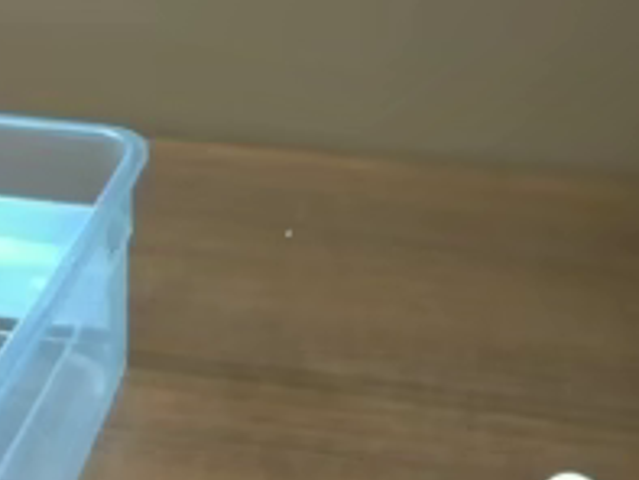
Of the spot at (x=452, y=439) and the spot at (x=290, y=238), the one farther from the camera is the spot at (x=290, y=238).
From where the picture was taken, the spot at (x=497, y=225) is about 56.1cm away.
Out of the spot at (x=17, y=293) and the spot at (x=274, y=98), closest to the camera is the spot at (x=17, y=293).
